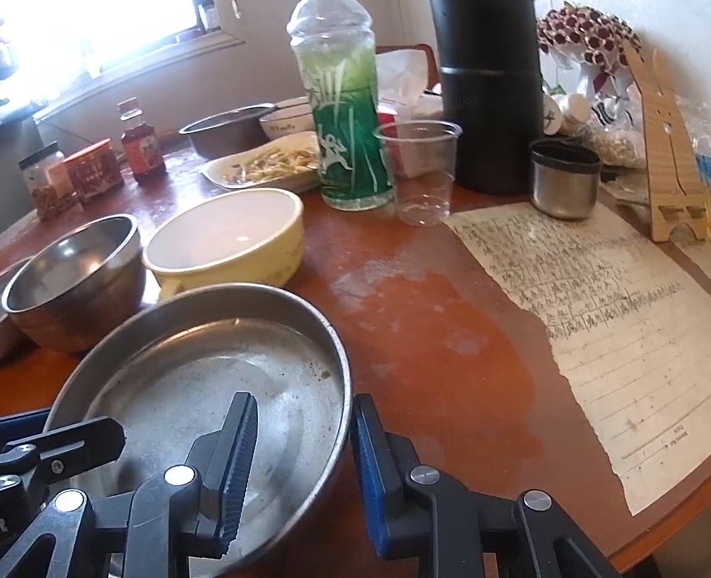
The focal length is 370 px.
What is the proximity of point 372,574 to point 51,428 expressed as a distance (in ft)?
0.48

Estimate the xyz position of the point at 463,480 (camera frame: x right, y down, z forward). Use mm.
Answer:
(45, 75, 131)

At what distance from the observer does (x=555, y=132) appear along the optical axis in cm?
37.4

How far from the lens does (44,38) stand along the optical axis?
87.6 cm

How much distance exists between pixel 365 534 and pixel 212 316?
4.79 inches

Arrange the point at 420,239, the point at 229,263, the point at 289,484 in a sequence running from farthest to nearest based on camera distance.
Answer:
the point at 420,239 → the point at 229,263 → the point at 289,484

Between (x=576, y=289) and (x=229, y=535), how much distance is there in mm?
230

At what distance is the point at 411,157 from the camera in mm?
254

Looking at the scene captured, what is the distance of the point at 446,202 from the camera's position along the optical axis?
0.936ft

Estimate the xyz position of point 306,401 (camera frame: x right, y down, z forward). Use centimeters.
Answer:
(-1.8, 4.3, 13.6)

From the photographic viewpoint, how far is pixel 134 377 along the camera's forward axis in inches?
6.11

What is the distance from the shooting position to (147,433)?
0.443 ft

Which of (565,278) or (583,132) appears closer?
(565,278)

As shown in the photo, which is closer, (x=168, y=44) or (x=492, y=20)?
(x=492, y=20)

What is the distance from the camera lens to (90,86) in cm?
104.1

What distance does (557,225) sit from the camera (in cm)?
27.6

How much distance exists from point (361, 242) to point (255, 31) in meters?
1.31

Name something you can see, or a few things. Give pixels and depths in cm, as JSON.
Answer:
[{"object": "written sheet", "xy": [616, 316], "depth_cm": 18.8}, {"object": "green bottle", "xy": [344, 122], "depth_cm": 28.1}, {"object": "pan", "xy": [204, 377], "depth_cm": 15.4}, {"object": "small steel cup", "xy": [564, 176], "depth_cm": 25.4}, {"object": "yellow bowl", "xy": [227, 243], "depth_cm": 27.3}, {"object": "black flask", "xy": [483, 68], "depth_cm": 26.4}]
